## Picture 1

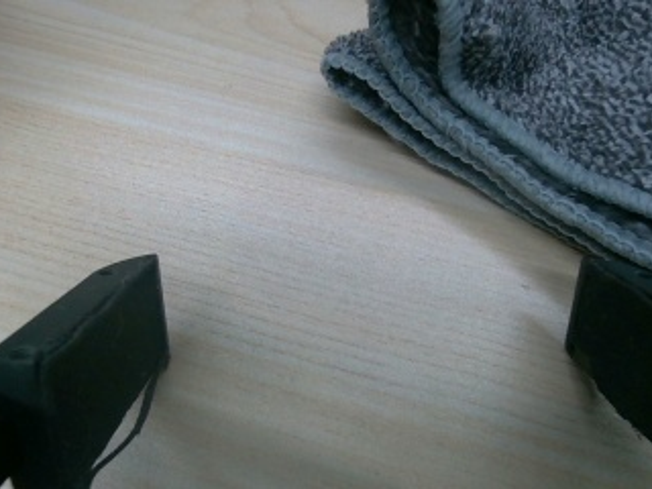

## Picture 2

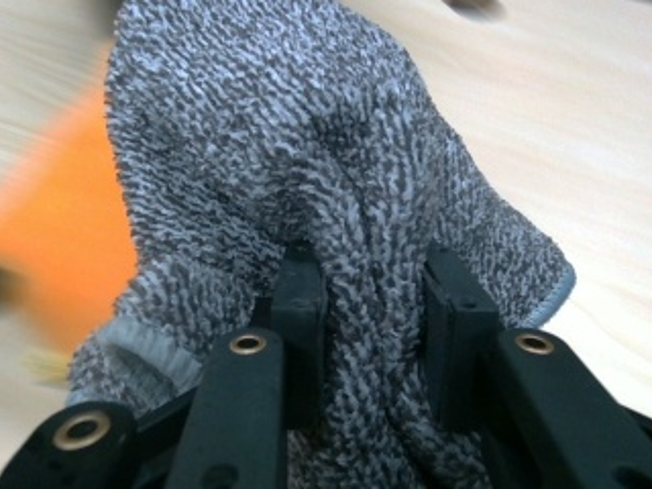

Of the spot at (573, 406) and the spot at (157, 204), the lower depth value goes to the spot at (573, 406).
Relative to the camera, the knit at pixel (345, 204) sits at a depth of 8.7 centimetres.
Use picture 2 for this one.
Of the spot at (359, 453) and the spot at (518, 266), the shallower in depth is the spot at (359, 453).
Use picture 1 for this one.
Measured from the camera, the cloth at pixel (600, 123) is 9.3 centimetres away.
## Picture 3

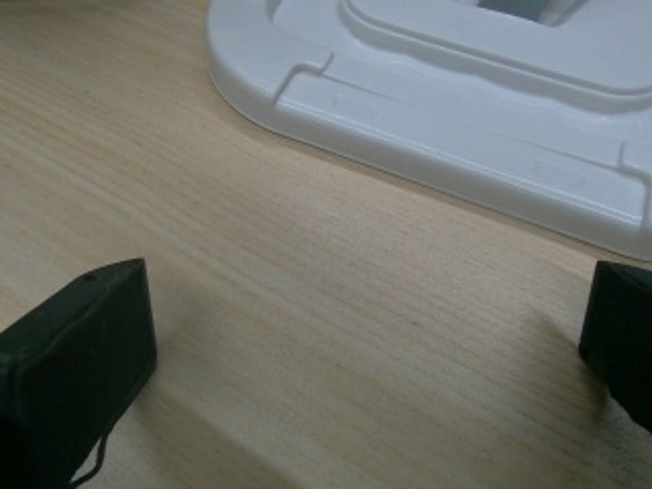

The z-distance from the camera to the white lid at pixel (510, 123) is 12.0 centimetres.
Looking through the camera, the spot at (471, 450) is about 8.9 centimetres away.
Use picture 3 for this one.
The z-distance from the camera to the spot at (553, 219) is 11.0 centimetres.
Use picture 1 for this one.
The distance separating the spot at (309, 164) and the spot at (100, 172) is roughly 5.8 centimetres.
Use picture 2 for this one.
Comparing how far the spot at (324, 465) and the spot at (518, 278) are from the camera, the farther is the spot at (518, 278).
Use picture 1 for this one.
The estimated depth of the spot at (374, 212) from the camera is 11.7 centimetres.
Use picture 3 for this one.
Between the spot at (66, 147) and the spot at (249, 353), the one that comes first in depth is the spot at (249, 353).
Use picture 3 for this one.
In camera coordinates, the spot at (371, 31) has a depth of 12.9 centimetres.
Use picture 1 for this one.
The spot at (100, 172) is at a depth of 12.3 centimetres.
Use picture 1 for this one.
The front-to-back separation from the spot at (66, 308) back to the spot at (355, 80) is 5.1 centimetres.
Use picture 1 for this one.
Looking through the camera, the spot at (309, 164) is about 12.4 centimetres away.
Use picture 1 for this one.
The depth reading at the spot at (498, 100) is 10.8 centimetres.
